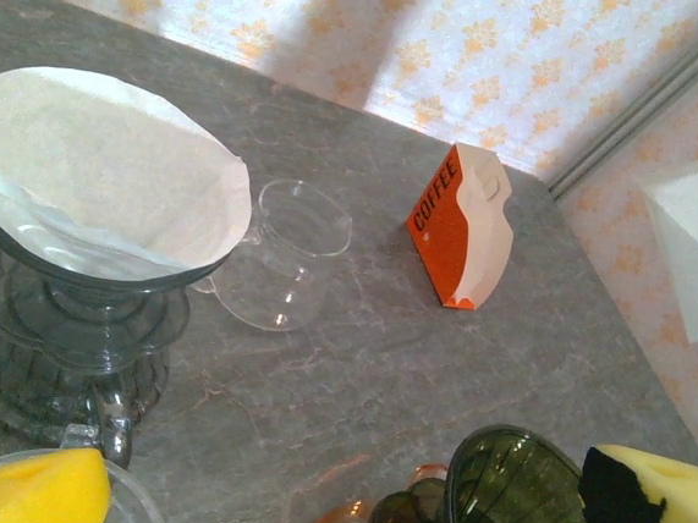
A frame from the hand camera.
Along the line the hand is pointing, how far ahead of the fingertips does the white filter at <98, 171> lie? ~0.144 metres
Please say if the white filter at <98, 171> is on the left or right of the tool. left
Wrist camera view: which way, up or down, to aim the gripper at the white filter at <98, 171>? up
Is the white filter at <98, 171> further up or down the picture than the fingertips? up
